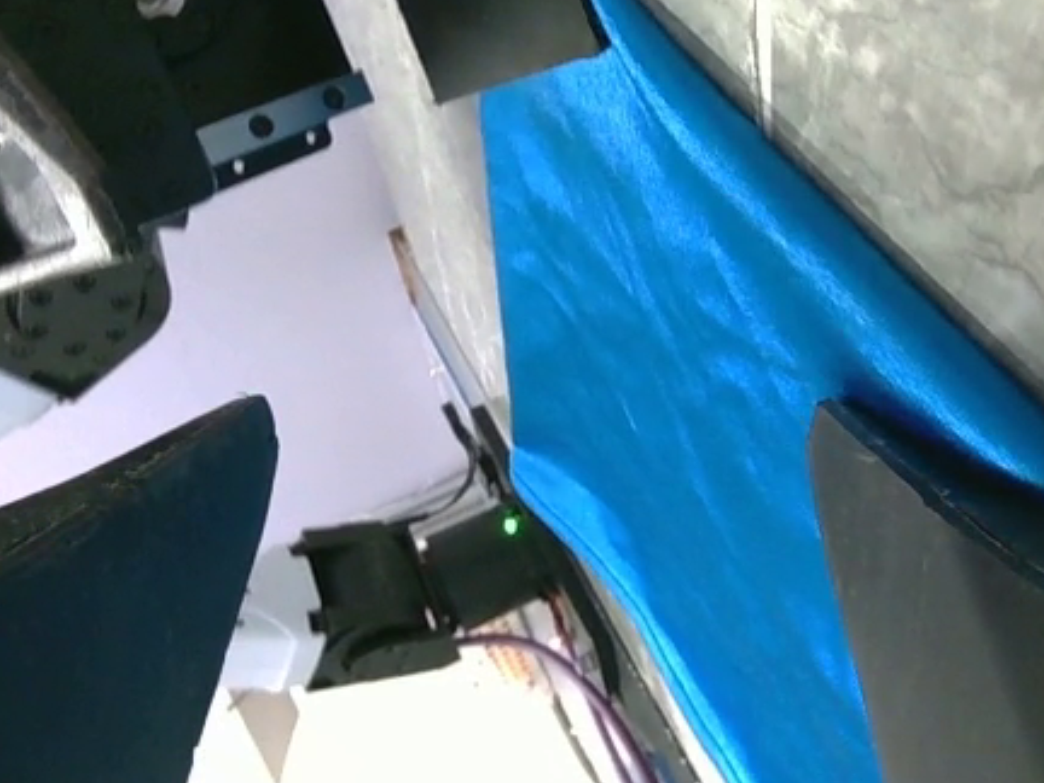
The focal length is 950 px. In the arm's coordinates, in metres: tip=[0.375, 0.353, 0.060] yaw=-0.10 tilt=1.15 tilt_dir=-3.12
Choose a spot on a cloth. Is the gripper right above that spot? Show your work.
Cloth: pixel (689, 296)
Spot straight below the gripper: (759, 333)
Offset right in the image ≈ -0.020 m
Offset up in the image ≈ -0.016 m, ignoring height (the point only appears above the landing spot because of the viewpoint)
Image right, in the arm's axes = (cos(yaw), sin(yaw)) = (cos(-0.10), sin(-0.10)) = (0.995, -0.100)
Image up, in the arm's axes = (-sin(yaw), cos(yaw)) = (0.100, 0.995)
Move = offset right × image right + offset up × image up = -0.020 × (0.995, -0.100) + (-0.016) × (0.100, 0.995) = (-0.022, -0.014) m
New position = tip + move = (0.375, 0.353) + (-0.022, -0.014) = (0.353, 0.339) m
Length of the move = √((-0.022)² + (-0.014)²) = 0.026 m
Lined up (within 0.02 m)? 0.026 ≥ 0.02, so no
